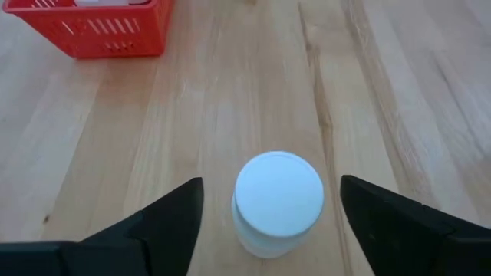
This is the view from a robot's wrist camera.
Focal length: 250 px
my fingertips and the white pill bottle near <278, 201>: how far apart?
1.3 centimeters.
